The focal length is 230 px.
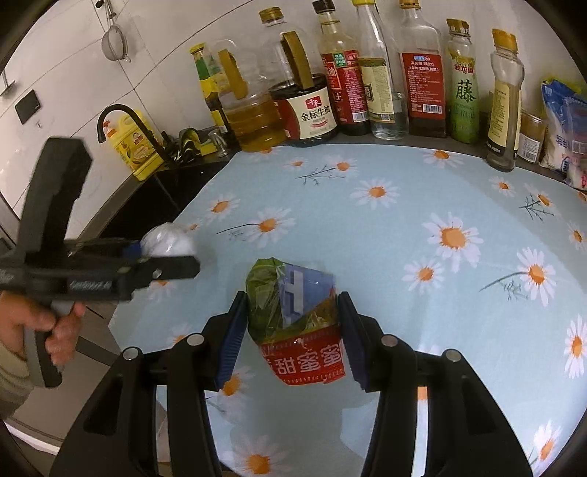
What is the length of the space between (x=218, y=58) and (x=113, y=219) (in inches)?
21.98

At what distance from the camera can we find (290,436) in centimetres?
11.7

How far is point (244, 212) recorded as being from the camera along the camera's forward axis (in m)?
0.30

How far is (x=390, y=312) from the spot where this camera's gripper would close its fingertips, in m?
0.08

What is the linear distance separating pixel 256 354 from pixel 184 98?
66.9 cm

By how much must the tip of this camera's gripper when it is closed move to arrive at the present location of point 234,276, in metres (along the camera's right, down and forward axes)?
(-0.060, -0.002, 0.100)

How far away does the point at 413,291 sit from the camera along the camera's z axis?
0.16m

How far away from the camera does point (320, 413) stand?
0.406 feet

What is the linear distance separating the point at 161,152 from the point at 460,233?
0.75 meters

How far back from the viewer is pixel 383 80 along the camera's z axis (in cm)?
22.7

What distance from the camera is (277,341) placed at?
96mm

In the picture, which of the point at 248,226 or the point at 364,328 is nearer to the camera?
the point at 364,328

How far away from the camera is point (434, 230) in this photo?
0.18 metres

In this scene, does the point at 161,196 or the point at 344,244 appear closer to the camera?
the point at 344,244

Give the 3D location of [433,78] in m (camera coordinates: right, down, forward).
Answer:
(0.201, -0.233, 0.204)

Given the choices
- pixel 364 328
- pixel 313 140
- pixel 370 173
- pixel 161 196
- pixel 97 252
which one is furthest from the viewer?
pixel 161 196

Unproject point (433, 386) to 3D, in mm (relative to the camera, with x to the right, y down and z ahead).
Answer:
(52, 52, 58)

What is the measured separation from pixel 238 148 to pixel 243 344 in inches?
16.61

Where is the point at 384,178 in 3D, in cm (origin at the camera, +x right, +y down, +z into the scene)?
(11.4, -7.9, 25.2)

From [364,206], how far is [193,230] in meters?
0.24

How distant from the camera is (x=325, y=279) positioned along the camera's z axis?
115mm

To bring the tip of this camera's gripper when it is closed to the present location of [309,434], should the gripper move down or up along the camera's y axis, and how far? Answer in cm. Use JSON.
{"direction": "down", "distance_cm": 9.6}

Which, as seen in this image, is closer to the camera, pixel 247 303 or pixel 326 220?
pixel 247 303

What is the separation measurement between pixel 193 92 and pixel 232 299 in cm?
57.4

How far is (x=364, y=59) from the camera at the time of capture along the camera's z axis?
21.8cm

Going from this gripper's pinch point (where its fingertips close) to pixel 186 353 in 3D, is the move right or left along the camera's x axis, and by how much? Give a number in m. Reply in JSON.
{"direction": "left", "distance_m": 0.038}

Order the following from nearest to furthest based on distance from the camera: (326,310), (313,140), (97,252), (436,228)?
(326,310), (97,252), (436,228), (313,140)
